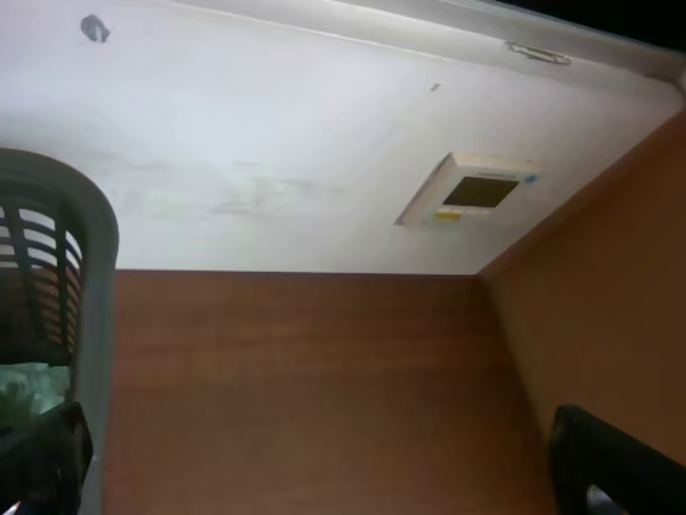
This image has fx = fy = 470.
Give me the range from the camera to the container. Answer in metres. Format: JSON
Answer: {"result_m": 0.300}
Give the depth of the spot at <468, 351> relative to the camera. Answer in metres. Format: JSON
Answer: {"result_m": 0.707}
